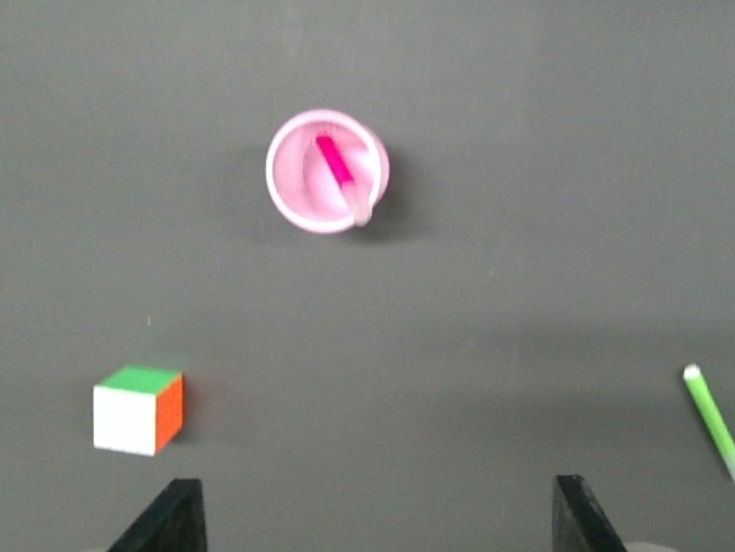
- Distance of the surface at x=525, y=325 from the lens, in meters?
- About 0.559 m.
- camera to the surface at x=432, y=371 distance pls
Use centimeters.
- 58.2 cm.
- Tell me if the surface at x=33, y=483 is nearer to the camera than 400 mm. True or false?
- False.
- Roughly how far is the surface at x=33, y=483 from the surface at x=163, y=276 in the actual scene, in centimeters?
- Estimated: 29.1 cm.
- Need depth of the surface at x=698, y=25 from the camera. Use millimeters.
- 485 mm, roughly.
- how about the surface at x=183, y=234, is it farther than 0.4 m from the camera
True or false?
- True.
